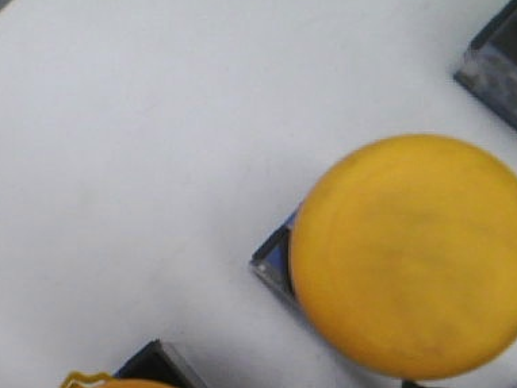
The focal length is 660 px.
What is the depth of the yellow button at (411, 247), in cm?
9.8
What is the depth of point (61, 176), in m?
0.183
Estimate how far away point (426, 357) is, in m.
0.100
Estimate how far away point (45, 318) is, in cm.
18.1
